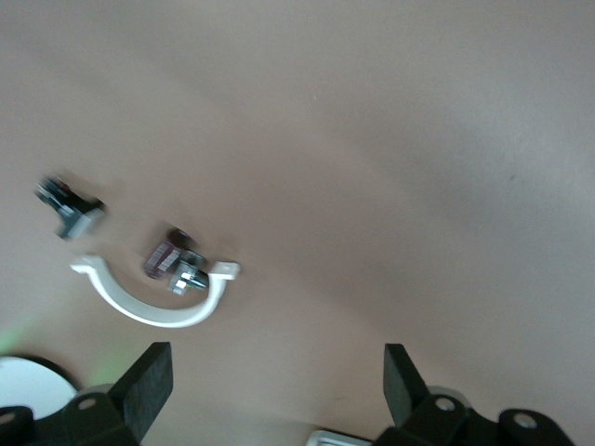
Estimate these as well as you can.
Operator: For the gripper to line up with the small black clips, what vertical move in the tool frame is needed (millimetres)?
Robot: The TCP, moving up or down in the tool frame to center on the small black clips, needs to go 63 mm up.
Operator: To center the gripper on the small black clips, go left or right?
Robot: For alignment with the small black clips, the direction of travel is left.
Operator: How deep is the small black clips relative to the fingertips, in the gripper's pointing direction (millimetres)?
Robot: Ignoring sideways offset, the small black clips are ahead of the fingertips along the gripper's axis by 233 mm.
